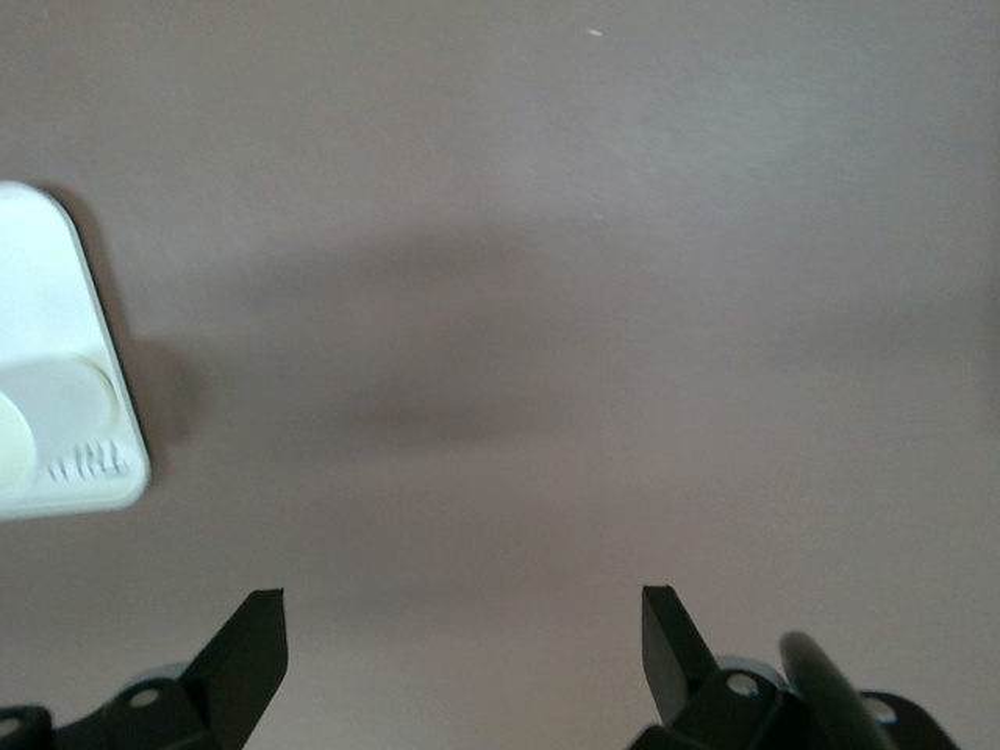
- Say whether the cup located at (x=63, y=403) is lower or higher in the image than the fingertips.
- higher
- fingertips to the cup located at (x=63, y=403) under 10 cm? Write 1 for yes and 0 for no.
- 0
